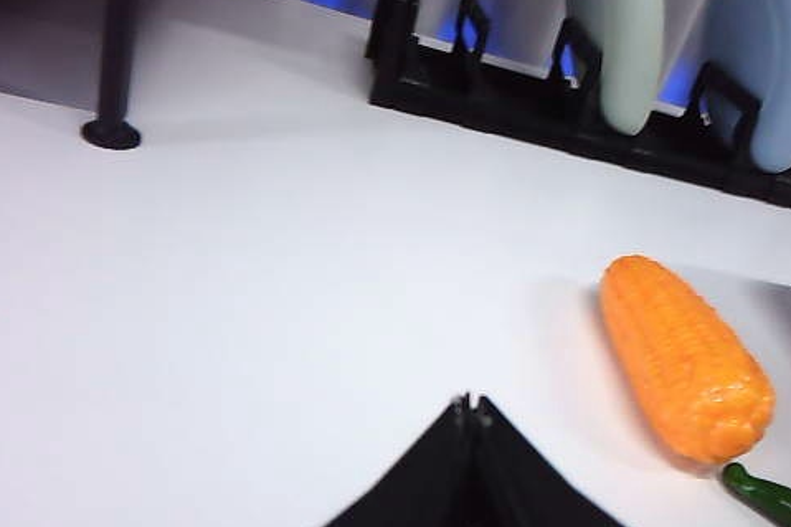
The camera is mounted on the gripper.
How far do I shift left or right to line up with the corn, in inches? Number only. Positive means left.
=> -3.5
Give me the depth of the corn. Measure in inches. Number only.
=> 12.3
